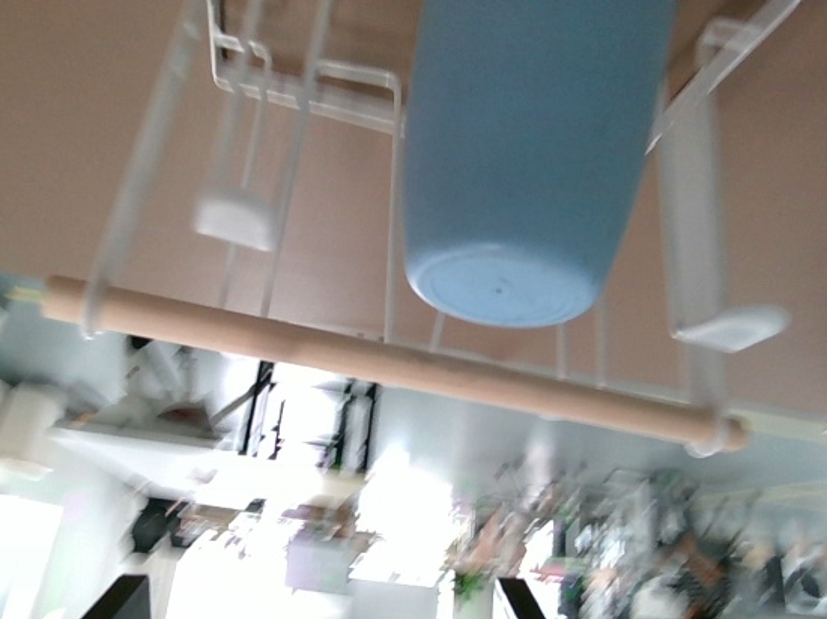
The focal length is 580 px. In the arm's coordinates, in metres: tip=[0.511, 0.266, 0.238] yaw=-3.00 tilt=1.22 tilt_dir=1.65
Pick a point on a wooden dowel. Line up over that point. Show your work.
Wooden dowel: pixel (388, 361)
Going straight down, the gripper lands: above the picture
Error right in the picture: about 0.010 m
Error up in the picture: about -0.007 m
Picture right, in the arm's axes = (cos(yaw), sin(yaw)) = (cos(-3.00), sin(-3.00)) = (-0.990, -0.141)
Picture up, in the arm's axes = (-sin(yaw), cos(yaw)) = (0.141, -0.990)
Move = error right * picture right + error up * picture up = 0.010 * (-0.990, -0.141) + (-0.007) * (0.141, -0.990) = (-0.011, 0.006) m
New position = tip + move = (0.511, 0.266) + (-0.011, 0.006) = (0.500, 0.272) m
Distance to move = sqrt((-0.011)^2 + 0.006^2) = 0.013 m
Lined up before moving (within 0.02 m)? 0.013 < 0.02, so yes
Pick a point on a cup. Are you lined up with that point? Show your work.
Cup: pixel (534, 158)
Going straight down, the gripper lands: above the picture
Error right in the picture: about 0.045 m
Error up in the picture: about 0.032 m (measured in the arm's xy plane; from this camera angle, the point appears below the landing spot)
Picture right, in the arm's axes = (cos(yaw), sin(yaw)) = (cos(-3.00), sin(-3.00)) = (-0.990, -0.141)
Picture up, in the arm's axes = (-sin(yaw), cos(yaw)) = (0.141, -0.990)
Move = error right * picture right + error up * picture up = 0.045 * (-0.990, -0.141) + 0.032 * (0.141, -0.990) = (-0.040, -0.038) m
New position = tip + move = (0.511, 0.266) + (-0.040, -0.038) = (0.471, 0.228) m
Distance to move = sqrt((-0.040)^2 + (-0.038)^2) = 0.055 m
Lined up (within 0.02 m)? 0.055 >= 0.02, so no
